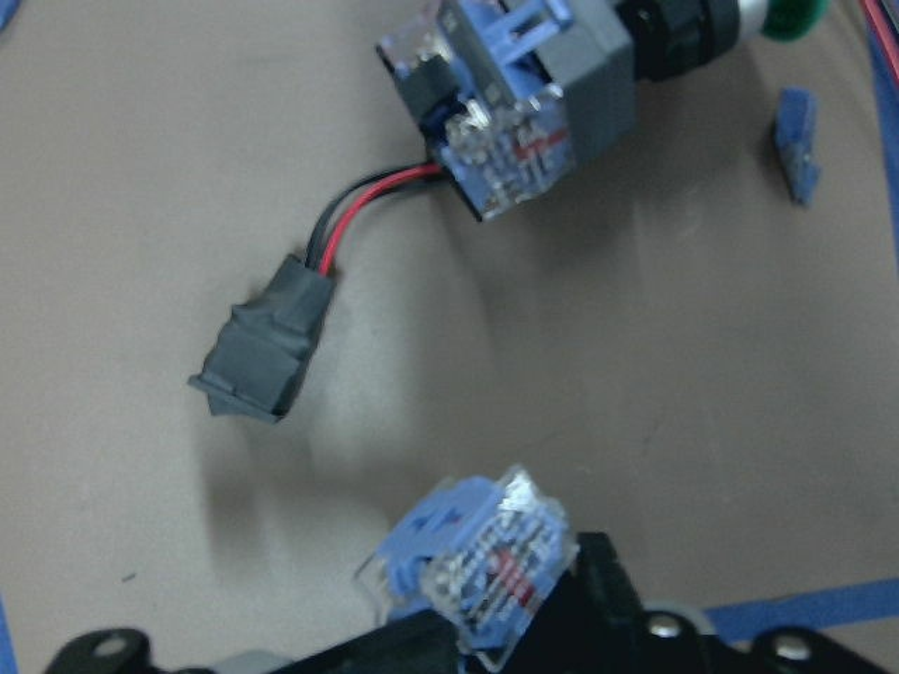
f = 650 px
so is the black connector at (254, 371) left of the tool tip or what Yes
